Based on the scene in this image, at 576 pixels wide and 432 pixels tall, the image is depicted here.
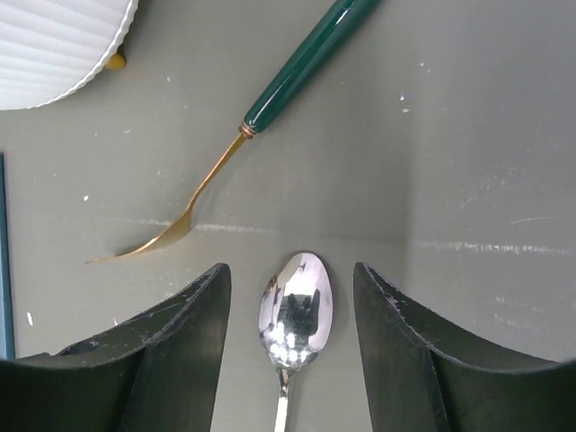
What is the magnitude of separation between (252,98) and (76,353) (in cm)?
13.8

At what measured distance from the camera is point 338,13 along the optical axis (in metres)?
0.156

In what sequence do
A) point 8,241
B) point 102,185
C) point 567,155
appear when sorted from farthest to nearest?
point 8,241
point 102,185
point 567,155

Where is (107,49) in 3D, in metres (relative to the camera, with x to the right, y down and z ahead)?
(-0.078, -0.072, 0.175)

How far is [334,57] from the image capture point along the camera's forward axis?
0.553ft

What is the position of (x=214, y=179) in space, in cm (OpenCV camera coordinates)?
(-3.5, -1.8, 19.4)

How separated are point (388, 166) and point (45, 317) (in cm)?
21.6

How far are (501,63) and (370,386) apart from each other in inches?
5.07

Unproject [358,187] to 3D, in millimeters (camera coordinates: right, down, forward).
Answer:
(31, -13, 175)

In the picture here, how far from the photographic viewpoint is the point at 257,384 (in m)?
0.207

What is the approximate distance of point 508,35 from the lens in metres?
0.149

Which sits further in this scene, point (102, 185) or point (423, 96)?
point (102, 185)

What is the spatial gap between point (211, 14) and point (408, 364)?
168 mm

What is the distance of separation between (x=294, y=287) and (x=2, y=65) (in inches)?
5.64

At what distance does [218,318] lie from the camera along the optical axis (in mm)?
124

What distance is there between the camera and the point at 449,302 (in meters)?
0.172

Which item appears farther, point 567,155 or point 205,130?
point 205,130

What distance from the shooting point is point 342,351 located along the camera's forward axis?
0.191 metres

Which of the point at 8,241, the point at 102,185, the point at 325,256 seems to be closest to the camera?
the point at 325,256

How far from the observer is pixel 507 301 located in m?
0.166

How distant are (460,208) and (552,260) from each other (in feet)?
0.138

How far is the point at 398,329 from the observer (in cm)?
8.6
